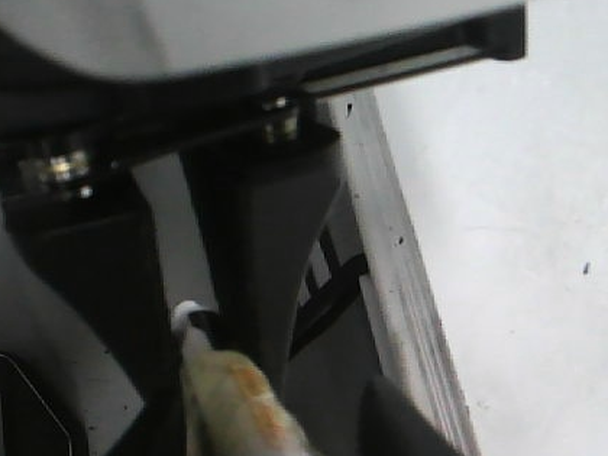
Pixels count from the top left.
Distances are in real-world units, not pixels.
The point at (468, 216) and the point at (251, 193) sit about 6 inches from each other.
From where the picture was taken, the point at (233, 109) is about 4 inches away.
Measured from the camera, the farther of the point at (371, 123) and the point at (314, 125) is the point at (371, 123).
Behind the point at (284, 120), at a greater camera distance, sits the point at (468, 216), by 6 inches.
